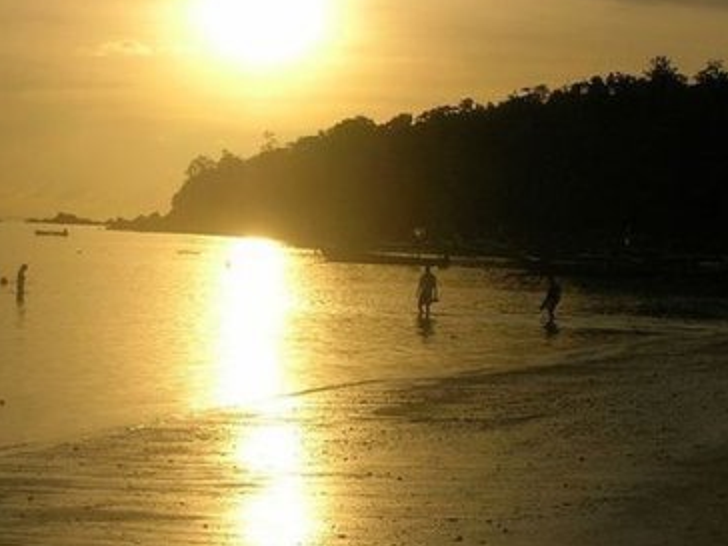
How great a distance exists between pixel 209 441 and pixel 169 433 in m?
1.50

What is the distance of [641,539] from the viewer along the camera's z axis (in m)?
15.1

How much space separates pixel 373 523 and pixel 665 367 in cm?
2225

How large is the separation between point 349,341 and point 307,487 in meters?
35.1

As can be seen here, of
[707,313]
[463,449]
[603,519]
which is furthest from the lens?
[707,313]

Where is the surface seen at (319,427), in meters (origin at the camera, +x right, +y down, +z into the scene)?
(-0.82, 2.80, 26.61)

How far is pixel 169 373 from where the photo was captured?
42060 millimetres

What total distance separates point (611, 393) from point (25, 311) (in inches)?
1931

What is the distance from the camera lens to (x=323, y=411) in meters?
29.6

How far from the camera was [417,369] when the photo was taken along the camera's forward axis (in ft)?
134

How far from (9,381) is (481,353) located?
51.2 ft

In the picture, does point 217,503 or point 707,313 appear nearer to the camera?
point 217,503

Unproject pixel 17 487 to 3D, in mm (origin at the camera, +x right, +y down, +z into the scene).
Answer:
(-4710, 2908, 19637)

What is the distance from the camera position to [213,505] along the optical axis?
17962 mm

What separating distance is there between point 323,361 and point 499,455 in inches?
943

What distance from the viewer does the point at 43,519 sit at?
55.7ft

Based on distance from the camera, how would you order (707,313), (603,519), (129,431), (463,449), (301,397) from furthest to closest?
1. (707,313)
2. (301,397)
3. (129,431)
4. (463,449)
5. (603,519)

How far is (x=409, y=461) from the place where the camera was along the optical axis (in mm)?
21372

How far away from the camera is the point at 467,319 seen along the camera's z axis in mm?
66140

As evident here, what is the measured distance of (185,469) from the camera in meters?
21.2

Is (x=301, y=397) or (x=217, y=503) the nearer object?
(x=217, y=503)

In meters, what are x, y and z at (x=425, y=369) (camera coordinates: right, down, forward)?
(1.69, 2.67, 40.77)

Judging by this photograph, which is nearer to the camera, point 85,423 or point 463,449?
point 463,449
